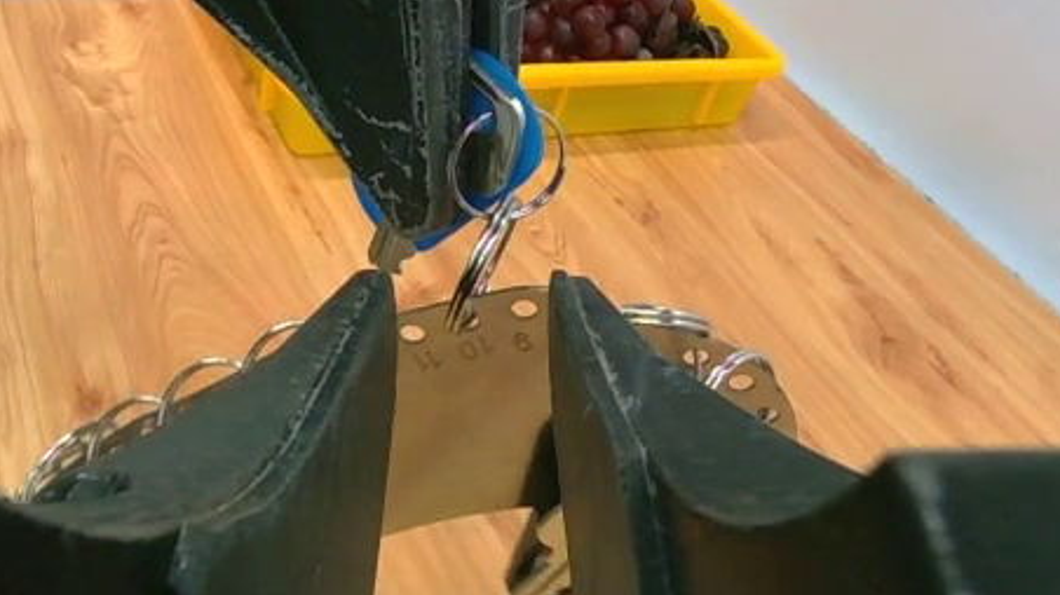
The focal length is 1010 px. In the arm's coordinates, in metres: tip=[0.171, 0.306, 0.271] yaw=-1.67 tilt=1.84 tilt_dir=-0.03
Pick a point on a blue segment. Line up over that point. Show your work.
Blue segment: at (488, 66)
Going straight down, the gripper lands: below the picture
Offset right in the picture ≈ -0.002 m
Offset up in the picture ≈ 0.009 m
Picture right, in the arm's axes = (cos(yaw), sin(yaw)) = (cos(-1.67), sin(-1.67)) = (-0.099, -0.995)
Picture up, in the arm's axes = (-sin(yaw), cos(yaw)) = (0.995, -0.099)
Move = offset right × picture right + offset up × picture up = -0.002 × (-0.099, -0.995) + 0.009 × (0.995, -0.099) = (0.009, 0.001) m
Target = tip + move = (0.171, 0.306) + (0.009, 0.001) = (0.180, 0.307) m
Distance to move = √(0.009² + 0.001²) = 0.009 m
Lined up before moving (within 0.02 m)? 0.009 < 0.02, so yes
